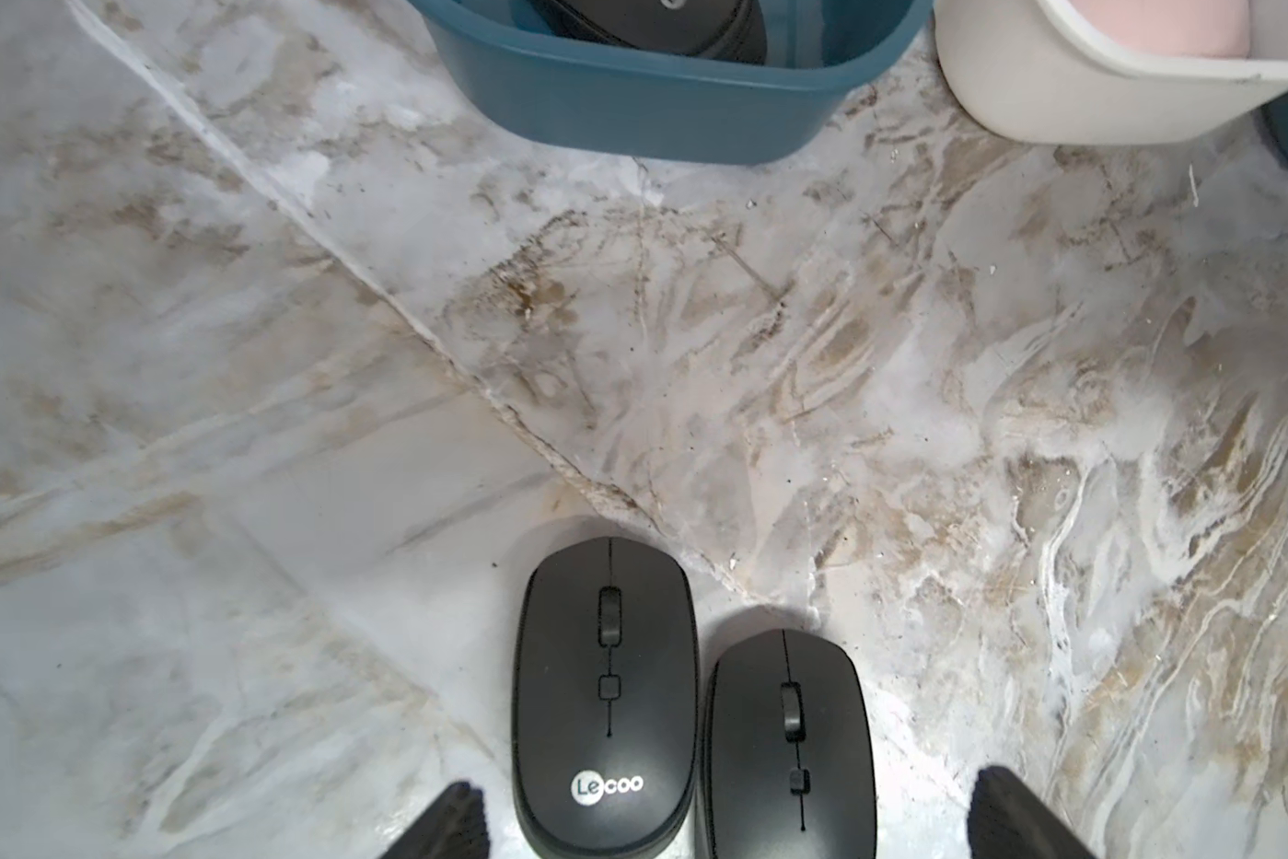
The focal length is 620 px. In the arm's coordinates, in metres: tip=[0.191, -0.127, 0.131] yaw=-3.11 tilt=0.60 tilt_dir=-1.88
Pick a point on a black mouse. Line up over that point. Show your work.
Black mouse: pixel (608, 621)
Where the gripper would land: (647, 667)
Gap right in the picture: about -0.012 m
Gap up in the picture: about 0.013 m
Picture right, in the arm's axes = (cos(yaw), sin(yaw)) = (cos(-3.11), sin(-3.11)) = (-1.000, -0.032)
Picture up, in the arm's axes = (-sin(yaw), cos(yaw)) = (0.032, -1.000)
Move = gap right * picture right + gap up * picture up = -0.012 * (-1.000, -0.032) + 0.013 * (0.032, -1.000) = (0.012, -0.013) m
Goal = tip + move = (0.191, -0.127) + (0.012, -0.013) = (0.203, -0.140) m
Distance to move = sqrt(0.012^2 + (-0.013)^2) = 0.018 m
Lined up already (within 0.02 m)? 0.018 < 0.02, so yes
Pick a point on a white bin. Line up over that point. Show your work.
White bin: pixel (1050, 84)
Where the gripper would land: (647, 667)
Gap right in the picture: about 0.134 m
Gap up in the picture: about 0.180 m
Picture right, in the arm's axes = (cos(yaw), sin(yaw)) = (cos(-3.11), sin(-3.11)) = (-1.000, -0.032)
Picture up, in the arm's axes = (-sin(yaw), cos(yaw)) = (0.032, -1.000)
Move = gap right * picture right + gap up * picture up = 0.134 * (-1.000, -0.032) + 0.180 * (0.032, -1.000) = (-0.128, -0.184) m
Goal = tip + move = (0.191, -0.127) + (-0.128, -0.184) = (0.063, -0.311) m
Distance to move = sqrt((-0.128)^2 + (-0.184)^2) = 0.224 m
Lined up already (within 0.02 m)? 0.224 >= 0.02, so no
